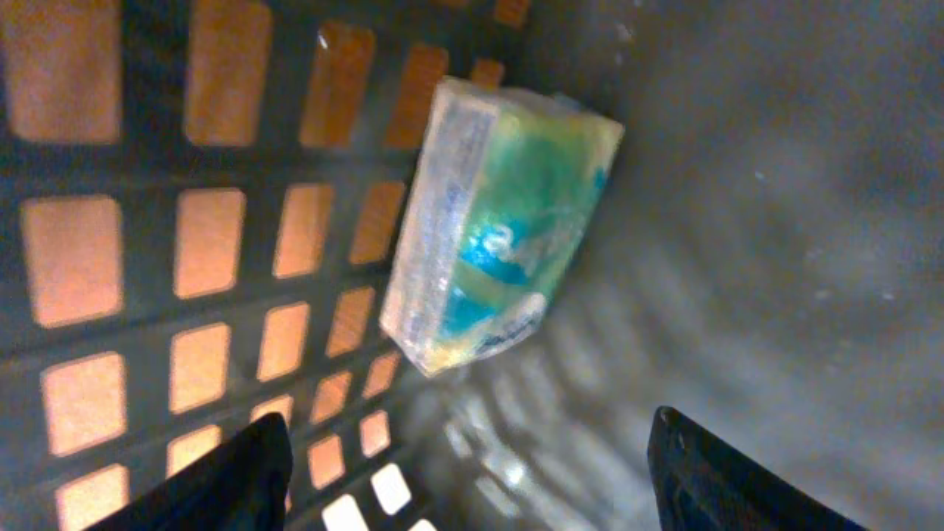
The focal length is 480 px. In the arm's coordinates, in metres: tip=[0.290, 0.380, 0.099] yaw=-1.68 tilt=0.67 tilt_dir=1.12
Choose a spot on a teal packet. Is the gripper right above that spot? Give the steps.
Teal packet: pixel (519, 149)
Spot straight below the gripper: (604, 332)
Gap right in the picture ≈ -0.006 m
Gap up in the picture ≈ 0.056 m
Picture right, in the arm's axes = (cos(yaw), sin(yaw)) = (cos(-1.68), sin(-1.68)) = (-0.109, -0.994)
Picture up, in the arm's axes = (-sin(yaw), cos(yaw)) = (0.994, -0.109)
Move = gap right × picture right + gap up × picture up = -0.006 × (-0.109, -0.994) + 0.056 × (0.994, -0.109) = (0.056, 0.000) m
New position = tip + move = (0.290, 0.380) + (0.056, 0.000) = (0.346, 0.380) m
Distance to move = √(0.056² + 0.000²) = 0.056 m
Lined up (within 0.02 m)? 0.056 ≥ 0.02, so no
